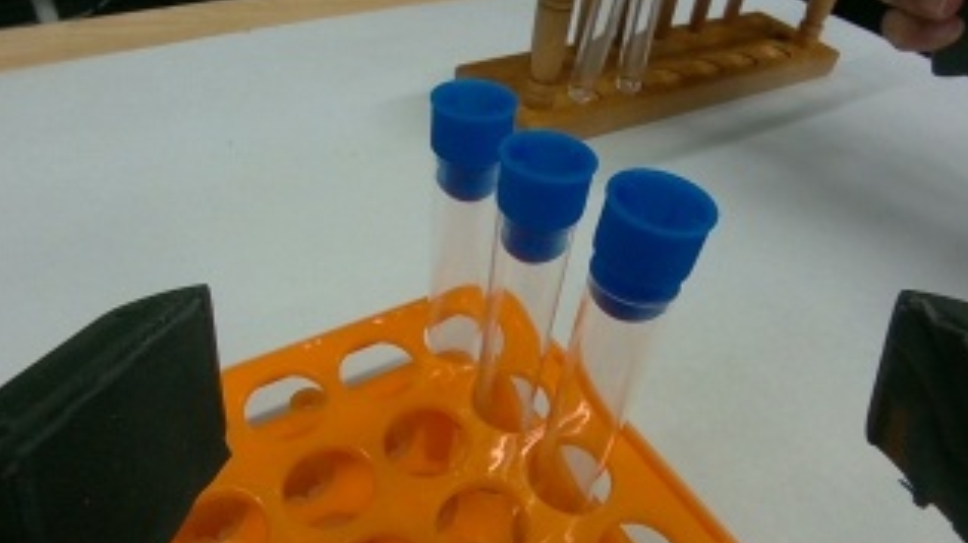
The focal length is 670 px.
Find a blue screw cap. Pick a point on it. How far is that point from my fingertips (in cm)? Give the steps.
Where the fingertips would meet: pixel (538, 332), depth ~ 11.4 cm
Blue screw cap: pixel (661, 212), depth ~ 9.8 cm
Forward = object depth - fingertip depth = 9.8 - 11.4 = -1.6 cm
Right of the fingertips ~ 1.7 cm
Down from the fingertips ~ -1.9 cm
Total distance = sqrt(forward**2 + right**2 + down**2) = sqrt((-1.6)**2 + 1.7**2 + (-1.9)**2) = 3.0 cm
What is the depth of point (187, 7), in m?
0.443
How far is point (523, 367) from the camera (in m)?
0.139
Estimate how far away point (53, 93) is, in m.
0.315
